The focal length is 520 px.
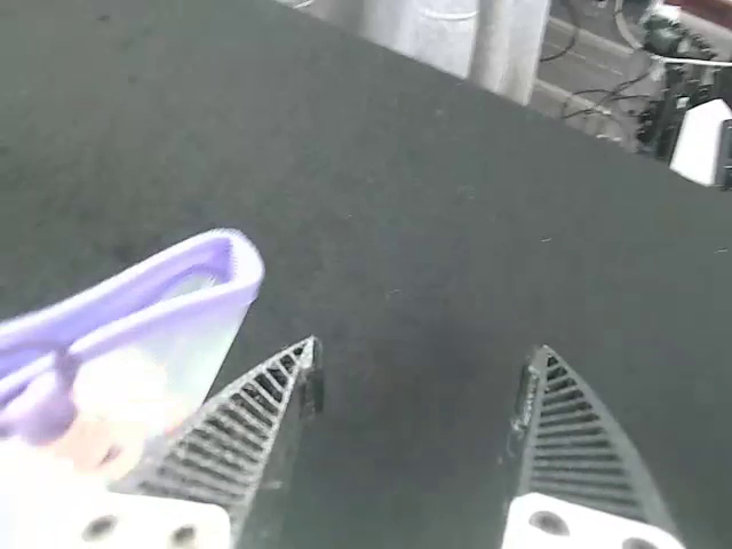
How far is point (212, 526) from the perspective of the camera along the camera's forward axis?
75 millimetres

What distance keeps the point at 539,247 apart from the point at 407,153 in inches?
4.63

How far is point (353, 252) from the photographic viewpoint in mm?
360

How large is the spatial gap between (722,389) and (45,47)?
0.55 meters

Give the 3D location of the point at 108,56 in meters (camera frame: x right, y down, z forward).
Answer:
(-0.196, -0.166, 0.405)

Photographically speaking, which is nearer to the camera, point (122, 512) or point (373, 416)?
point (122, 512)

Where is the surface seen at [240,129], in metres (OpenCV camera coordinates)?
(-0.089, -0.105, 0.388)

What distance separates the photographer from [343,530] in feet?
0.99

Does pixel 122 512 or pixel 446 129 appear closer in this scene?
pixel 122 512

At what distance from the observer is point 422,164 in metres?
0.39

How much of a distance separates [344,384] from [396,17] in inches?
15.14

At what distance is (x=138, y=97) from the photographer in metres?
0.39

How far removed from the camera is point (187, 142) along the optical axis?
1.254 ft

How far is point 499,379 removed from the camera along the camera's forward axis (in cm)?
33.6

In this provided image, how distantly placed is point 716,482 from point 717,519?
2.2 cm

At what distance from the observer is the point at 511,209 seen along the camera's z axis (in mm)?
376

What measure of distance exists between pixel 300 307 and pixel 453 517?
0.16 metres

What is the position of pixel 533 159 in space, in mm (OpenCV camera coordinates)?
(131, -83, 390)

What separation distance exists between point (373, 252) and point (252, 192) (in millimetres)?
98

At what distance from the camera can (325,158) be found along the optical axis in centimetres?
38.3

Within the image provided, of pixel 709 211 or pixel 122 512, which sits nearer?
pixel 122 512
